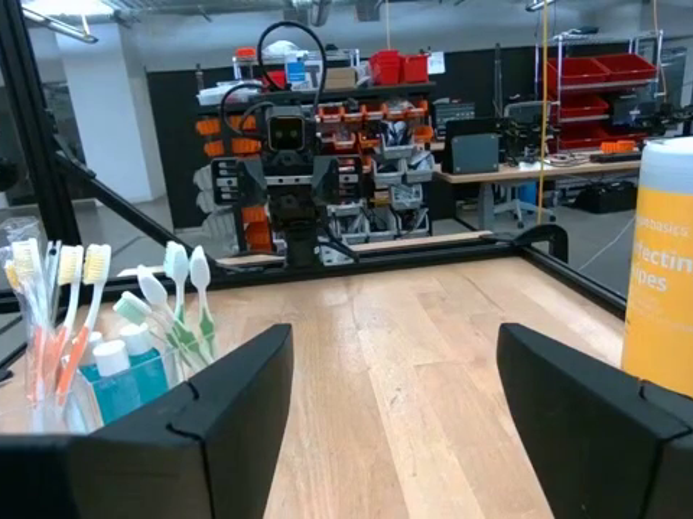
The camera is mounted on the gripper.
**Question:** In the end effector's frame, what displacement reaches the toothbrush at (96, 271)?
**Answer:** Left 0.206 m, down 0.076 m, forward 0.233 m

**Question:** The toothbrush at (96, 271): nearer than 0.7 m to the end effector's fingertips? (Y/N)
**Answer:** Y

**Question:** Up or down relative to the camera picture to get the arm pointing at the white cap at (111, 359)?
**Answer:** Down

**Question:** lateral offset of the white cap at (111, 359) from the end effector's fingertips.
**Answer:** Left 0.190 m

